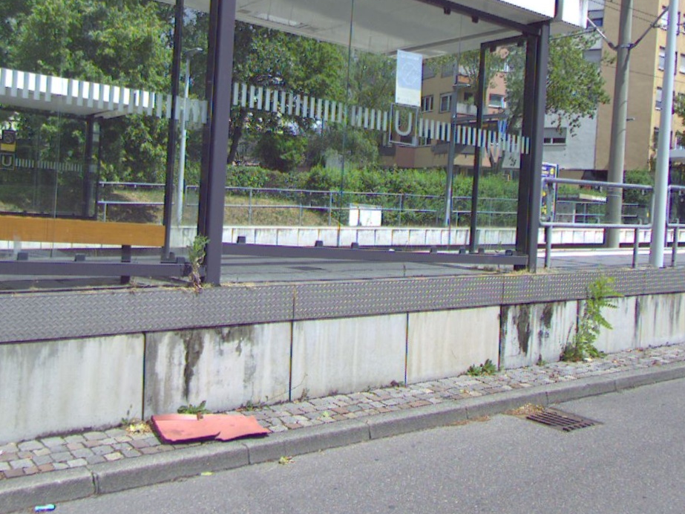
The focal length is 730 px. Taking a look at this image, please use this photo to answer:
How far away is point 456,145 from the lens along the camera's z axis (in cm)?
5938

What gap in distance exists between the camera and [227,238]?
5.11 m

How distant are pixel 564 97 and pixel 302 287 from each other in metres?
50.2

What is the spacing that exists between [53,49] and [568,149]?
44.4 m

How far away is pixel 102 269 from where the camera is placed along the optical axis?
4.70 metres

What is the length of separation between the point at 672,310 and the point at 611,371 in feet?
7.91

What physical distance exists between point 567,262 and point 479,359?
7.54ft

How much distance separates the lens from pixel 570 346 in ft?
25.6

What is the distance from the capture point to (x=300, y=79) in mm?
35632

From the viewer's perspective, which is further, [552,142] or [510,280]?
[552,142]

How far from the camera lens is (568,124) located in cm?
5759

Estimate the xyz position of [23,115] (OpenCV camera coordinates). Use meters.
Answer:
(-10.35, -4.40, 22.22)

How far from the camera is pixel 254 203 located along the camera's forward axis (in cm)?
2979

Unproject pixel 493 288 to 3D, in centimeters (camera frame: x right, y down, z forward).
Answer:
(131, 26, 694)

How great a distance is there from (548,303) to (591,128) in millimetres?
52744

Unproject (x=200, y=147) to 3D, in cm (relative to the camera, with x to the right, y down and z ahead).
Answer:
(-98, -73, 493)

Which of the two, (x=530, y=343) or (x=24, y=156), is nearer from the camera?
(x=530, y=343)

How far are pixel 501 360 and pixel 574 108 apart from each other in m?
53.9

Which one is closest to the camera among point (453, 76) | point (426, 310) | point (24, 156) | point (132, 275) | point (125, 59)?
point (132, 275)

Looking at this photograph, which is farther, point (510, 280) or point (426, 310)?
point (510, 280)

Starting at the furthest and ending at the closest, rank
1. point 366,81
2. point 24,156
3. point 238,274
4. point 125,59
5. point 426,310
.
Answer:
point 366,81, point 24,156, point 125,59, point 426,310, point 238,274

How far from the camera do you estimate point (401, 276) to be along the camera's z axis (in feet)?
20.1

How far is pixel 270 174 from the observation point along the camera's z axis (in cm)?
3636
